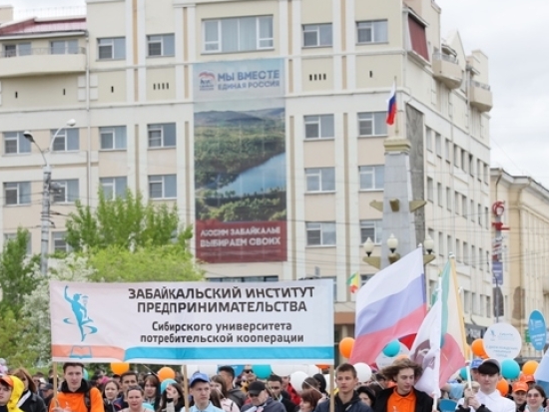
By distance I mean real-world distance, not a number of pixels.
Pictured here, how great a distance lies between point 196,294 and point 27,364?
146 feet

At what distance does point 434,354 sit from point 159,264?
5005 cm

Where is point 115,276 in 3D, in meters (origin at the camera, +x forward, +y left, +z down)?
(61.69, 6.00, 2.67)

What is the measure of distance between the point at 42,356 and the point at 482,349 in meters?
37.8

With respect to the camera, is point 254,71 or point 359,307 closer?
point 359,307

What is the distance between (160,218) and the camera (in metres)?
69.0

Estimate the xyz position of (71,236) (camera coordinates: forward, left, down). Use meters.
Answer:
(68.11, 8.46, 1.28)

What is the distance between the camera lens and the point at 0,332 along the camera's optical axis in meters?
59.3

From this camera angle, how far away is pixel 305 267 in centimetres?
7995

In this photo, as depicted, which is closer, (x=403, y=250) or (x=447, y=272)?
(x=447, y=272)

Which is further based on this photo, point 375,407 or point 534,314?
point 534,314

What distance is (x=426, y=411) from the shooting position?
13151mm

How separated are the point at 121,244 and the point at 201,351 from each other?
172ft

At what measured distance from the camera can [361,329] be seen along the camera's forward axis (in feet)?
48.1

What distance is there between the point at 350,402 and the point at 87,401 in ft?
7.65

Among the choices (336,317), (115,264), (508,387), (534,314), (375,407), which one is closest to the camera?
(375,407)

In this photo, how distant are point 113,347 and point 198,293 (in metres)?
0.92

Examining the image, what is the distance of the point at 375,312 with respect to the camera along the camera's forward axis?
1474 cm

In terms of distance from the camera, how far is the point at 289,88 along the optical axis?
80227 mm

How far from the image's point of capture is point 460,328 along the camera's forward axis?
593 inches

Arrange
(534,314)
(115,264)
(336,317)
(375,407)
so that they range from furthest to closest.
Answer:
(336,317)
(115,264)
(534,314)
(375,407)

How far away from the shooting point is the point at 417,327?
579 inches

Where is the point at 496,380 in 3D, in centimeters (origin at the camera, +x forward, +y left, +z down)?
(1358, -184, 144)
